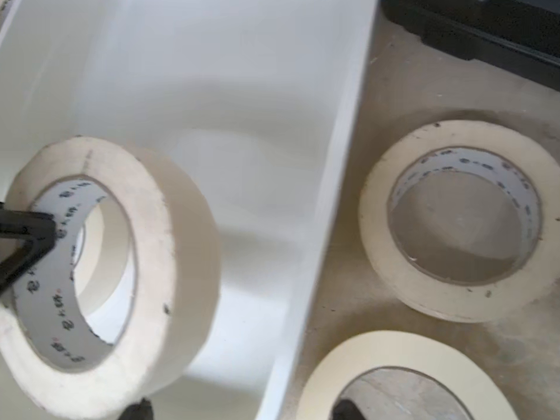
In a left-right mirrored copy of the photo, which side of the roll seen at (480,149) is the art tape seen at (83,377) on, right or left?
Right

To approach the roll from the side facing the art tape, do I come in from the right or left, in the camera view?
Left

